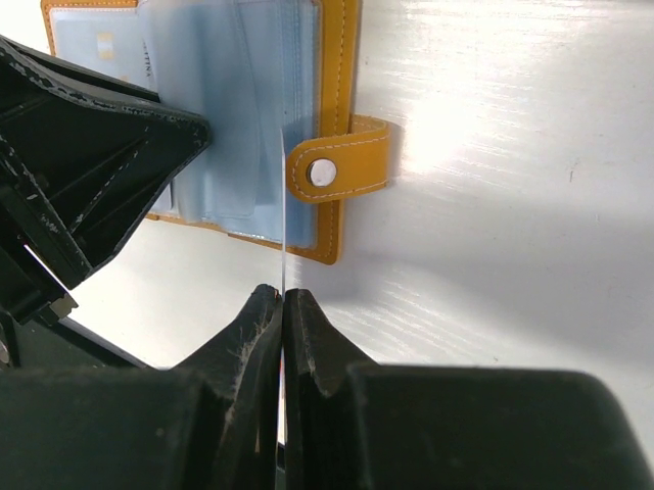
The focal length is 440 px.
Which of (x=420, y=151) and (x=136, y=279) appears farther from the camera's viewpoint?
(x=136, y=279)

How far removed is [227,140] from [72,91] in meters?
0.070

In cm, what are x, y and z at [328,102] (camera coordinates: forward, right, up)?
(15.9, 0.0, 5.1)

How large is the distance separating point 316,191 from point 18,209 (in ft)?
0.285

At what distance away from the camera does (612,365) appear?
0.153 m

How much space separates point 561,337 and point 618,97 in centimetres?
7.8

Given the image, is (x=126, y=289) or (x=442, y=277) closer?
(x=442, y=277)

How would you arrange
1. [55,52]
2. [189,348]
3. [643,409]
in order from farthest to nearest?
[189,348] > [55,52] > [643,409]

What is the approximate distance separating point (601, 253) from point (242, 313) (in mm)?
111

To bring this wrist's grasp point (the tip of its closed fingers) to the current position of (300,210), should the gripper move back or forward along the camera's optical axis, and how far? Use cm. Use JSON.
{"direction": "forward", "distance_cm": 2.8}

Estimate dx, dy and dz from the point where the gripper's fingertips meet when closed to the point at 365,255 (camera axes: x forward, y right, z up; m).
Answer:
(0.032, 0.030, 0.013)

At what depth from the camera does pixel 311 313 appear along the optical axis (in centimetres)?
11.3

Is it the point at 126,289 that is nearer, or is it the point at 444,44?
the point at 444,44

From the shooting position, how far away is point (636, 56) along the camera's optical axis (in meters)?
0.122

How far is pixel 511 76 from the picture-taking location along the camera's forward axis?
13.6 centimetres

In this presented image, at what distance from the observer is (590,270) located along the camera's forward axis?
0.145 m

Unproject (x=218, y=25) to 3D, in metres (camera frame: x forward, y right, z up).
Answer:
(0.161, -0.041, 0.083)

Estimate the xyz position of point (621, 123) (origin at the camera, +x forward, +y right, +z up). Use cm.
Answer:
(12.8, 8.2, 3.4)

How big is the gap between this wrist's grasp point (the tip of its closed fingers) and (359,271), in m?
0.046

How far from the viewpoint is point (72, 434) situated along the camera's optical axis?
0.029 m

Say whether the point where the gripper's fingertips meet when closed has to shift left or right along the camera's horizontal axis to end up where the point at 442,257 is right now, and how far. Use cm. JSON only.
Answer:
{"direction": "right", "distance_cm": 5.7}

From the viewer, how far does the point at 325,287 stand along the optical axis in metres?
0.196

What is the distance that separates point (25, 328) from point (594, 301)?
411 mm

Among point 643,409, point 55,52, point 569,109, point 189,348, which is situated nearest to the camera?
point 569,109

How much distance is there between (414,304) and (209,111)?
114 millimetres

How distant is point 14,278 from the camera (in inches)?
4.47

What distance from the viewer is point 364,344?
19.7cm
